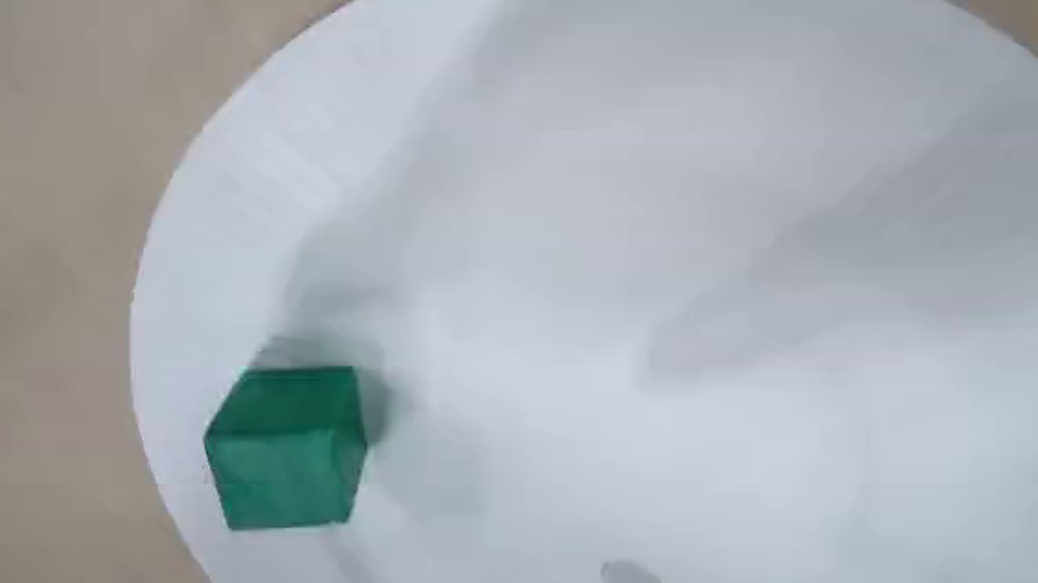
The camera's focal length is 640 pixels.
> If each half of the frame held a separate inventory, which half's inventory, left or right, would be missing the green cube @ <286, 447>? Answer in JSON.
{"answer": "right"}
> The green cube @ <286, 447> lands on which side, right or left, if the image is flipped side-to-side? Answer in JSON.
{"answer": "right"}
